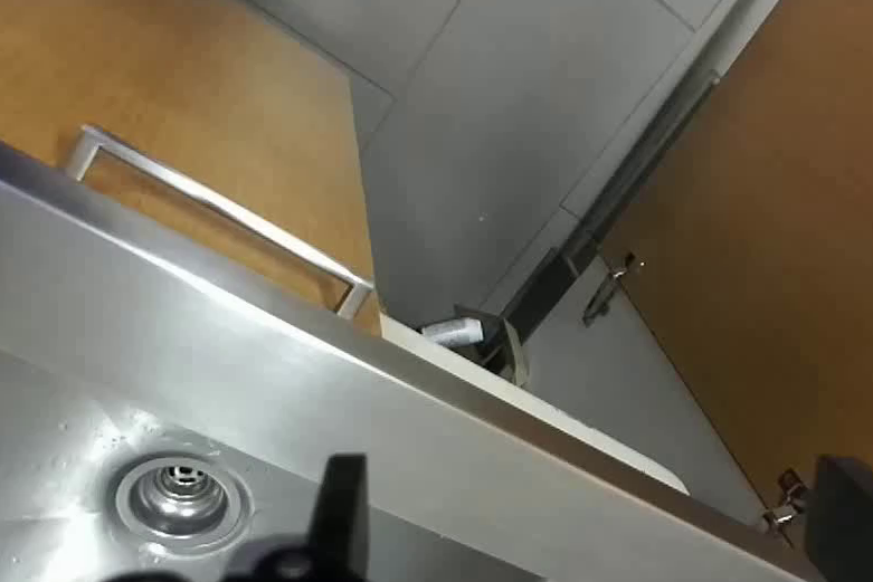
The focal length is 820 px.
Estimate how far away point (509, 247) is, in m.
1.306
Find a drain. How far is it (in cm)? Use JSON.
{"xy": [179, 495], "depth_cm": 75.7}
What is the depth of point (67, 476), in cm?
70.7
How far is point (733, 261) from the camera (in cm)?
94.5
